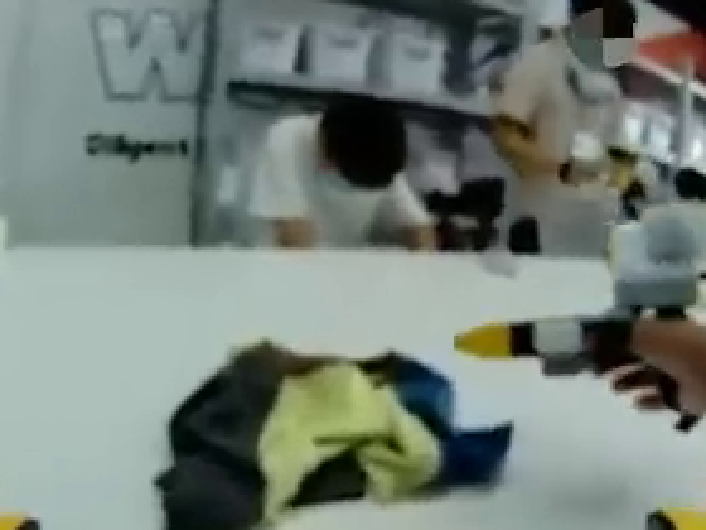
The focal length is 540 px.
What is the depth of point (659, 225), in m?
0.318
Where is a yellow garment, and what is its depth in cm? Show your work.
Location: (329, 412)
Edges: (259, 451), (420, 422)
Span in pixels = √((420 − 259)² + (451 − 422)²) = 164 px
Real span ≈ 12.3 cm
Depth = focal length × real span ÷ span in pixels = 540 × 12.3 ÷ 164 = 40.5 cm
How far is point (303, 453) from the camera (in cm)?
36.9
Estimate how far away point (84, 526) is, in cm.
29.1
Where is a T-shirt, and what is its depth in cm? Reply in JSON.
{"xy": [296, 185], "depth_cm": 134.1}
